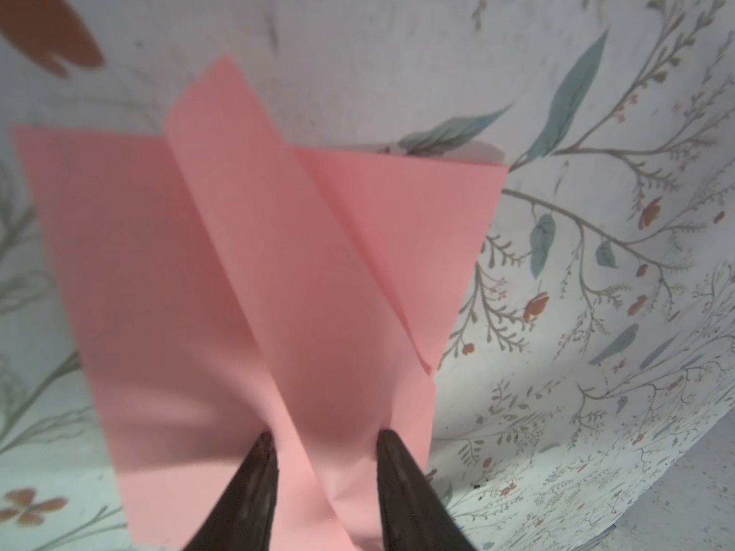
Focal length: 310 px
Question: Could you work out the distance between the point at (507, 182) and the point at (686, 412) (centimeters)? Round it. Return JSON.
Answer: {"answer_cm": 40}

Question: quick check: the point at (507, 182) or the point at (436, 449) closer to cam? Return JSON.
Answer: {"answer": "point at (507, 182)"}

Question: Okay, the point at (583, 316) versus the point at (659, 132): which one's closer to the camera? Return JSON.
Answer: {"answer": "point at (659, 132)"}

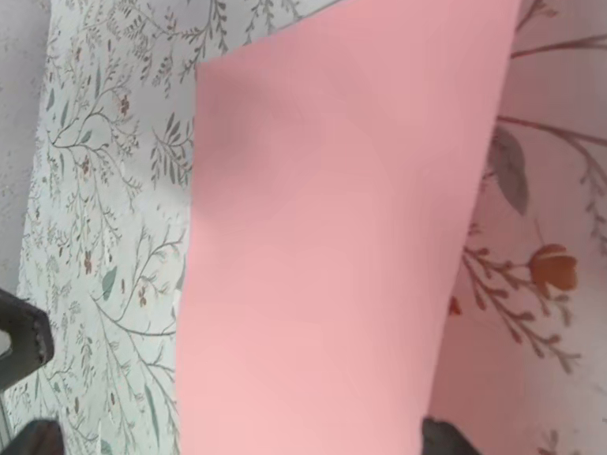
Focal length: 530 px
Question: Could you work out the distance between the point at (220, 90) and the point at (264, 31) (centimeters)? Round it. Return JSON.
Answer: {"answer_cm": 4}

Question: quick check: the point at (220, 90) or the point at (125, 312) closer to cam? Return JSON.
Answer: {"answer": "point at (220, 90)"}

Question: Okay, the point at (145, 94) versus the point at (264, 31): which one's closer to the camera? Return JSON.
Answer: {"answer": "point at (264, 31)"}

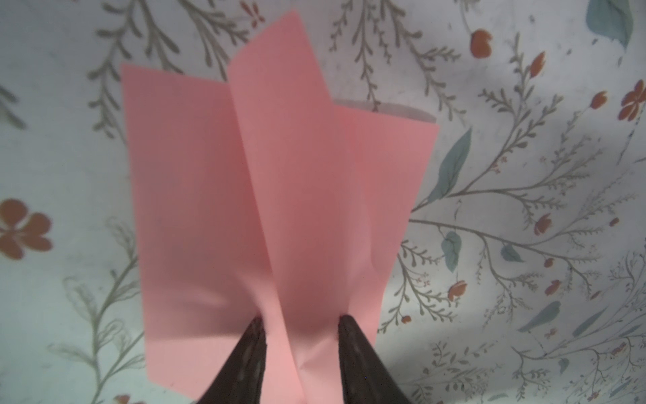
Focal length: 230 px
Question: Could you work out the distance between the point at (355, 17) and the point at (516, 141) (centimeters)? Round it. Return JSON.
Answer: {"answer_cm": 8}

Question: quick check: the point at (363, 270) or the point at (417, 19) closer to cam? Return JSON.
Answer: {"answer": "point at (417, 19)"}

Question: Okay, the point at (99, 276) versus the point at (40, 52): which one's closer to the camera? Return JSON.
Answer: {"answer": "point at (40, 52)"}

